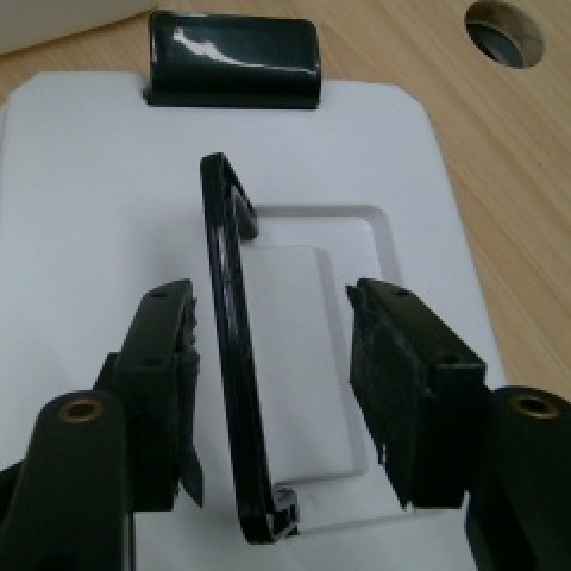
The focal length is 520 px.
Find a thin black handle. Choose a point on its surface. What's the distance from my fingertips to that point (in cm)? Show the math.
Where the fingertips would meet: at (270, 315), depth ≈ 11.2 cm
Thin black handle: at (227, 296), depth ≈ 11.3 cm
Forward = object depth - fingertip depth = 11.3 - 11.2 = 0.1 cm
Right of the fingertips ≈ -0.9 cm
Down from the fingertips ≈ -0.4 cm
Distance = √(forward² + right² + down²) = √(0.1² + (-0.9)² + (-0.4)²) = 1.0 cm
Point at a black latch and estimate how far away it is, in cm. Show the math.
Pixel: (234, 60)
Edges: (152, 58), (320, 63)
Size in pixels = √((320 - 152)² + (63 - 58)²) = 168 px
Real size ≈ 6.6 cm
Depth = focal length · real size / size in pixels = 520 · 6.6 / 168 = 20.4 cm
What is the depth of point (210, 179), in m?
0.135
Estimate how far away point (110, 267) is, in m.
0.173
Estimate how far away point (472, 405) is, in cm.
7.5
